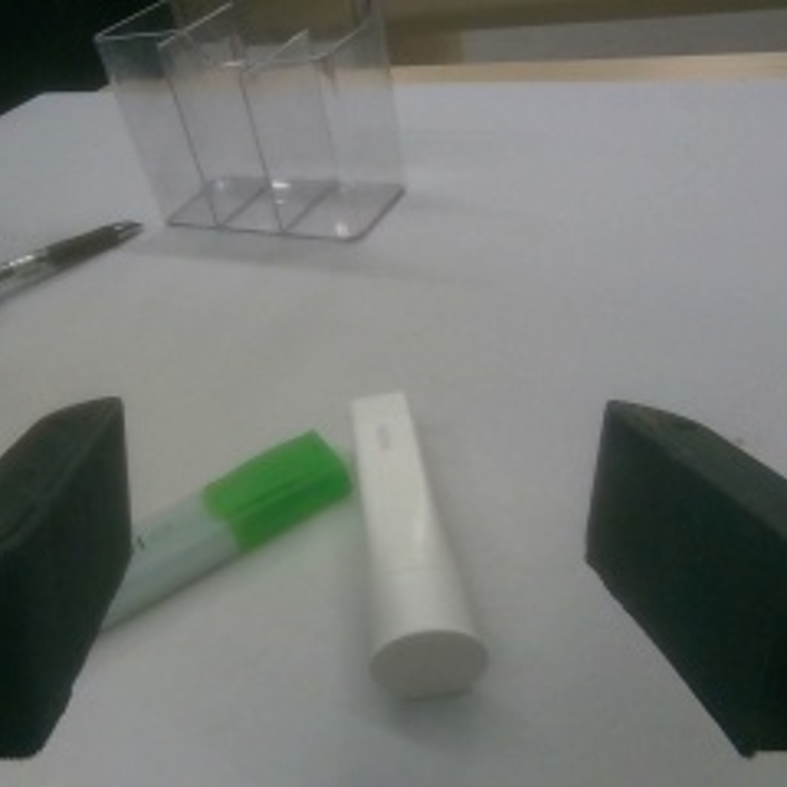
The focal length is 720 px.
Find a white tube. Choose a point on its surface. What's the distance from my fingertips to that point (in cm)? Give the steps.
Where the fingertips would meet: pixel (350, 435), depth ≈ 11.2 cm
White tube: pixel (427, 647), depth ≈ 15.5 cm
Forward = object depth - fingertip depth = 15.5 - 11.2 = 4.3 cm
Right of the fingertips ≈ 2.0 cm
Down from the fingertips ≈ 4.9 cm
Distance = √(forward² + right² + down²) = √(4.3² + 2.0² + 4.9²) = 6.8 cm
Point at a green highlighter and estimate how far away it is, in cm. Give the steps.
Position in the image: (286, 483)
Edges: (196, 497), (232, 560)
Apparent size = √((232 - 196)² + (560 - 497)²) = 73 px
Actual size ≈ 2.1 cm
Depth = focal length × actual size / apparent size = 720 × 2.1 / 73 = 20.7 cm
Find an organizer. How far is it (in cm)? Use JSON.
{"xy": [257, 119], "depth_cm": 32.0}
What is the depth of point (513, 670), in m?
0.169
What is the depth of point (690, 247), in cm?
27.9
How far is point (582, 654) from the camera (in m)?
0.168
